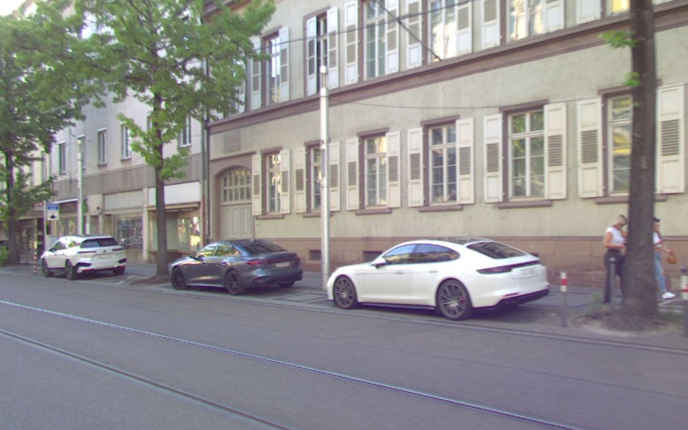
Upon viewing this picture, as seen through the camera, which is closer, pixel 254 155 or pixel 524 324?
pixel 524 324

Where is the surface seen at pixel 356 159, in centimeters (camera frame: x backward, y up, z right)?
(-2024, 180, 45)

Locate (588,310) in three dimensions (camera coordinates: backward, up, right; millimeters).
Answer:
(-10399, -1680, 4416)

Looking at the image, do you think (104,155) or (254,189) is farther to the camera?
(104,155)

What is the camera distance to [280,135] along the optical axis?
931 inches

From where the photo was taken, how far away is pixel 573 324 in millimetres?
9281

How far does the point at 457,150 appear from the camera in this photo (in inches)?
666

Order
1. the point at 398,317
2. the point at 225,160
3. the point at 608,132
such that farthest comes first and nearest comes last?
the point at 225,160 → the point at 608,132 → the point at 398,317

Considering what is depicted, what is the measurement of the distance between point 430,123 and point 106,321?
1027 centimetres

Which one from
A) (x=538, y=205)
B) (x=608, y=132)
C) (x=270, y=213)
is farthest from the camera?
(x=270, y=213)

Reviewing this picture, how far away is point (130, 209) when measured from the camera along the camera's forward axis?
33.9 m

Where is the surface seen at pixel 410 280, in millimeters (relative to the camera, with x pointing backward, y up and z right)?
(-11153, -1177, 1264)

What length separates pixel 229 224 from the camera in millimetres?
26961

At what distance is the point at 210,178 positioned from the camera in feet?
90.4

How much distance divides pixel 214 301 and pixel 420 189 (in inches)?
261

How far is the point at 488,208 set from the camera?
52.9ft

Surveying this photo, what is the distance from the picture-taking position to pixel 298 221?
74.5ft

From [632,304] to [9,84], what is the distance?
3193 centimetres

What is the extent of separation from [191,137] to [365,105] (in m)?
11.6

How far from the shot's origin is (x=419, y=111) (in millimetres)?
18062

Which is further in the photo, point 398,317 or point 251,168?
point 251,168

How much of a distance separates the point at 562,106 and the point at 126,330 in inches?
425

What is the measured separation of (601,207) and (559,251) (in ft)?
4.88
